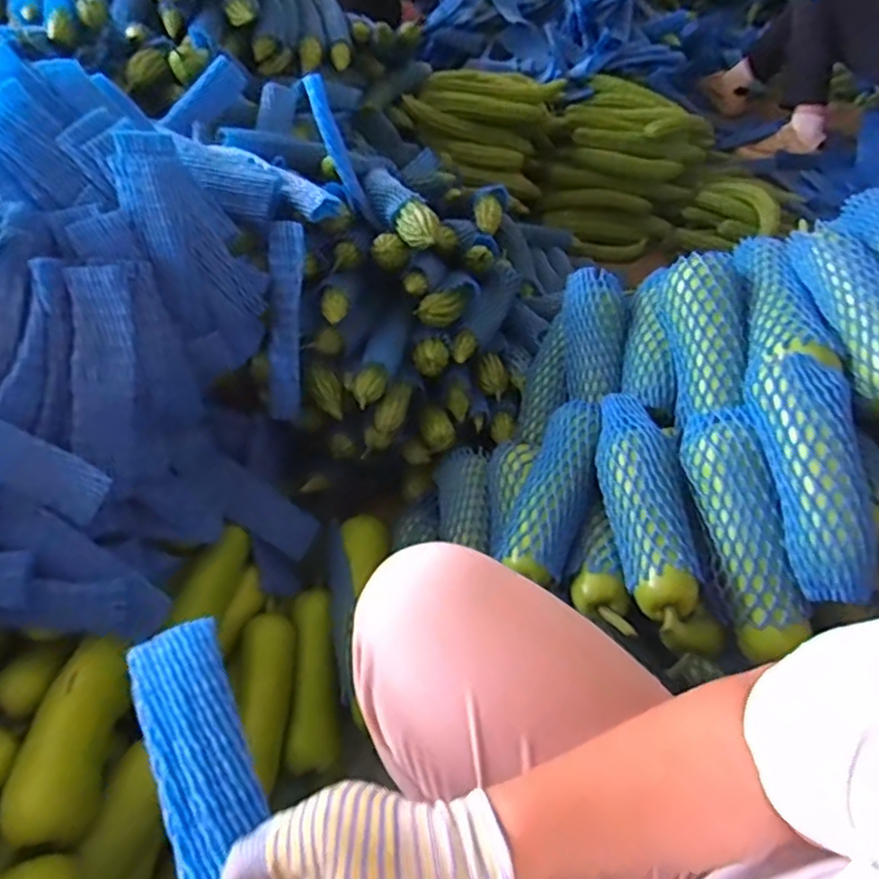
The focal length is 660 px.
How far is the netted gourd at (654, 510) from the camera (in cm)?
68.5
